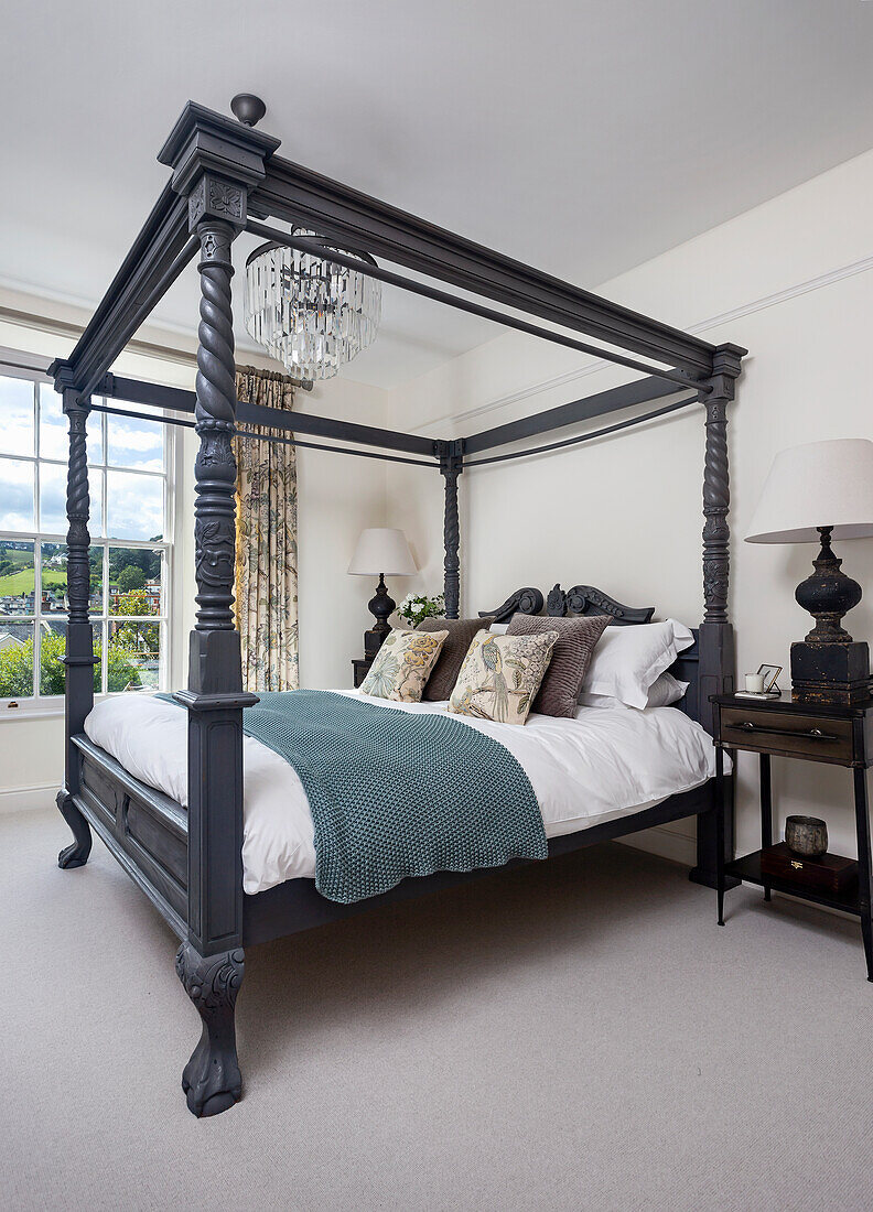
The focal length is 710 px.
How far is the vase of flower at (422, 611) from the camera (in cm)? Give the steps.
Endpoints: (396, 610), (445, 610)
True size ≈ 31.7 cm
Apparent size = 445 - 396 = 49 px
Distance = focal length × true size / apparent size = 710 × 31.7 / 49 = 459.3 cm
